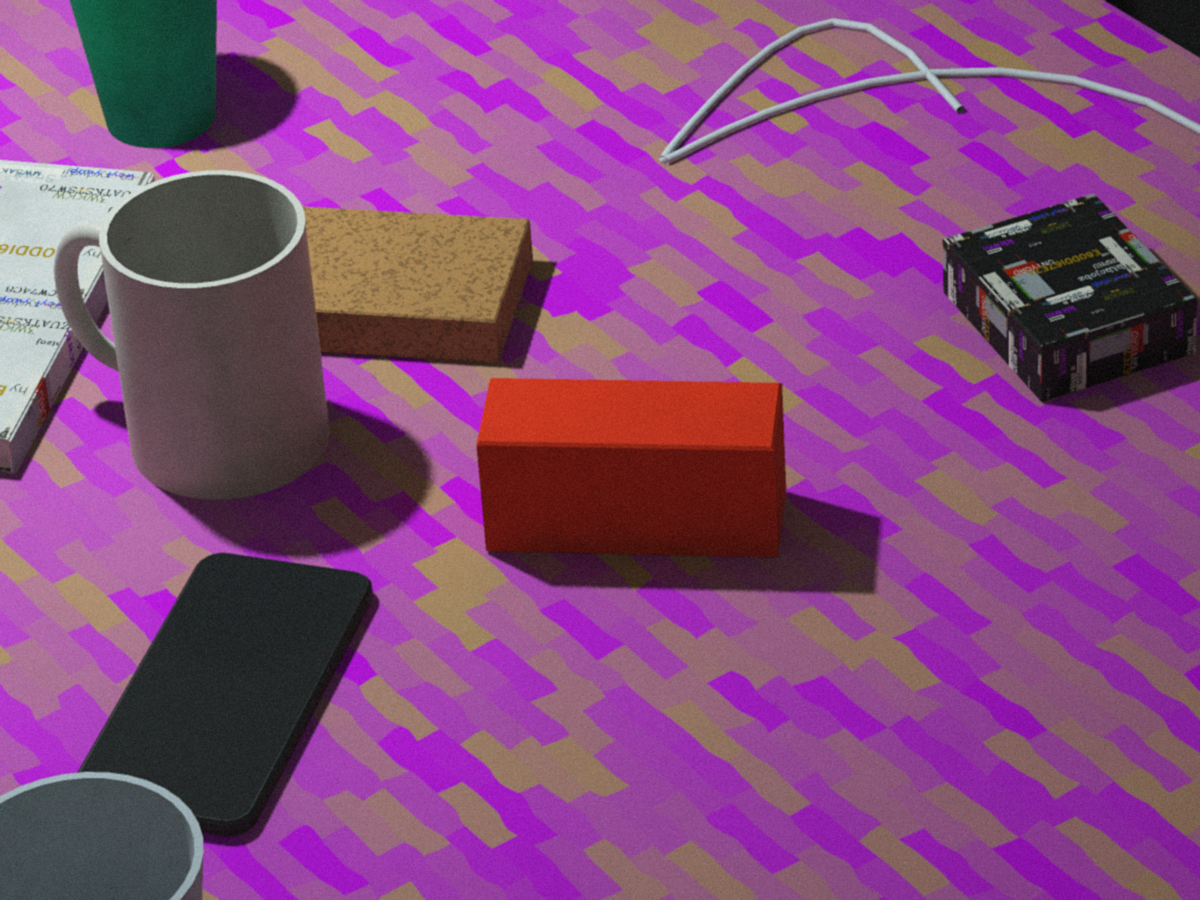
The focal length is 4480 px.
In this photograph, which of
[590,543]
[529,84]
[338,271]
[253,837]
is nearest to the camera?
[253,837]

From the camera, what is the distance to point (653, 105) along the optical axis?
2.034 metres

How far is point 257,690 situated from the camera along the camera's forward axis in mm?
1710

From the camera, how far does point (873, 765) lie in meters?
1.668

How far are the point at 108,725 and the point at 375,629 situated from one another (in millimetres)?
116

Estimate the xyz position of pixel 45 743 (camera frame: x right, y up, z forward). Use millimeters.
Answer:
(-211, -112, 1705)

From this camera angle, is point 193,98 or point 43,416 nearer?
point 43,416

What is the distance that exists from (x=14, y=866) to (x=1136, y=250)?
0.587m

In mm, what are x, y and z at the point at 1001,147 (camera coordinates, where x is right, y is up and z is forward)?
(178, 134, 1991)

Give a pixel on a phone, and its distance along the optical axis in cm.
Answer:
[232, 684], 171.4 cm

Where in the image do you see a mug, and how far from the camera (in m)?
(207, 344), 1.772 m

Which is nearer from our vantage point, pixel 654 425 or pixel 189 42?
pixel 654 425

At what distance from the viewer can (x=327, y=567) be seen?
5.799 feet

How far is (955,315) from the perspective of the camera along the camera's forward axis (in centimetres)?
189.2

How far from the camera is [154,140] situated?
202.6cm

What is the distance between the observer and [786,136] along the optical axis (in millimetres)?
2008

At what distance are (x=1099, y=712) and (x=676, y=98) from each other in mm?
463

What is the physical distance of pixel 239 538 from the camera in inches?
70.81

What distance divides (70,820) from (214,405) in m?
0.291
